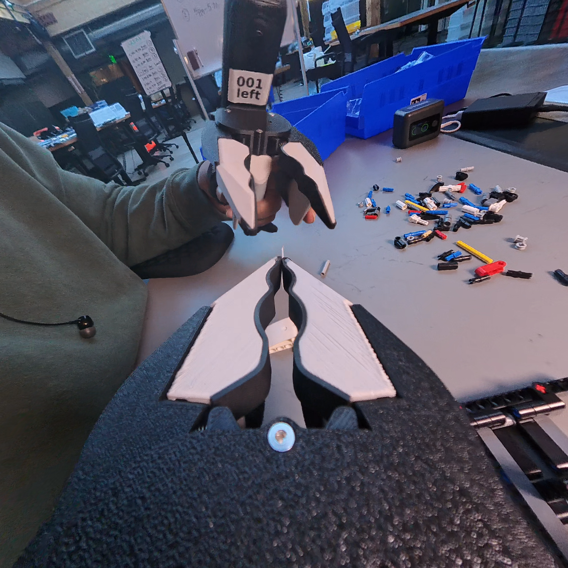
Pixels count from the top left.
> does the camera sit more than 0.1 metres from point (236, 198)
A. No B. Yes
B
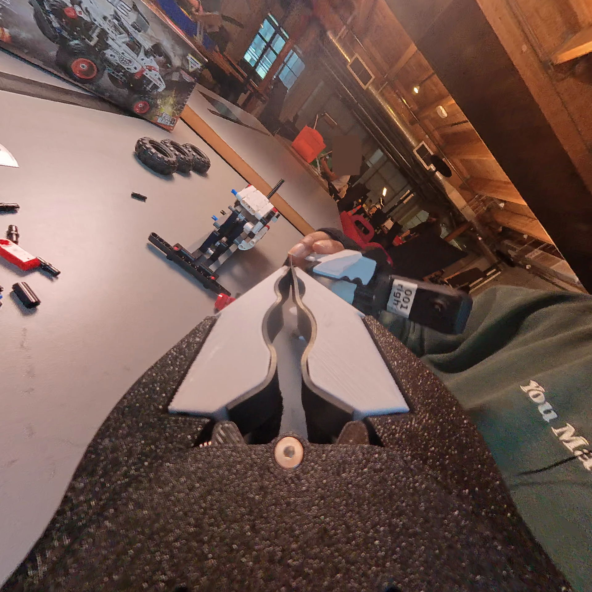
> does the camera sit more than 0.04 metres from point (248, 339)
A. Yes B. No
A
